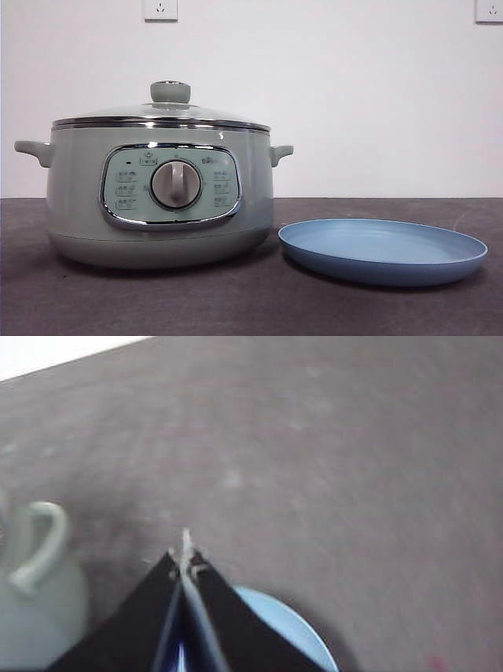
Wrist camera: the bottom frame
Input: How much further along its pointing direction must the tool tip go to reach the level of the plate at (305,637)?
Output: 18.8 cm
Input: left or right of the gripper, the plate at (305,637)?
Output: right
